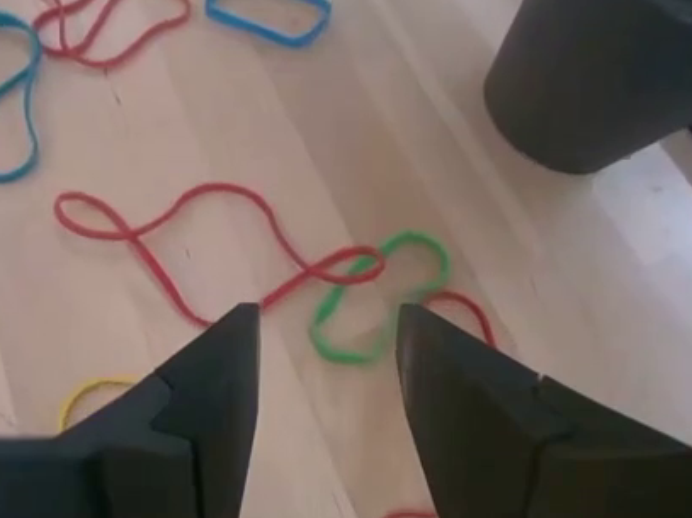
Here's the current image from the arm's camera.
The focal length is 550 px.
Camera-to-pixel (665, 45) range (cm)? 21.7
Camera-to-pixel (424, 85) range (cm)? 29.8
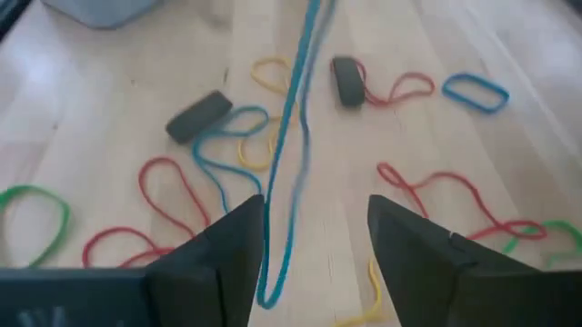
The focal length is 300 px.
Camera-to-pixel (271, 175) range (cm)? 23.6
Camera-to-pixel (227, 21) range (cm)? 34.6
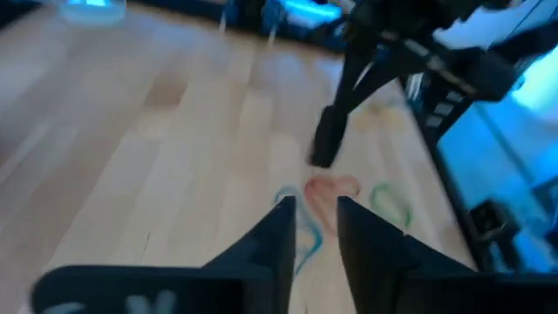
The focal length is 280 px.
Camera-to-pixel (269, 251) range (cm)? 6.4
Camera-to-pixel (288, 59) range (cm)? 58.7
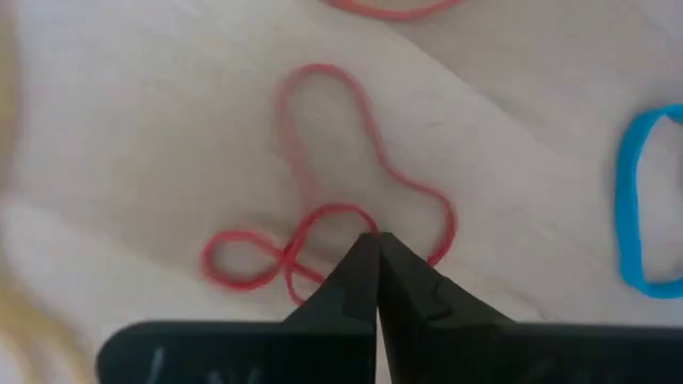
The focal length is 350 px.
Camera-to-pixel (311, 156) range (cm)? 10.3
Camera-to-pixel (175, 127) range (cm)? 9.6
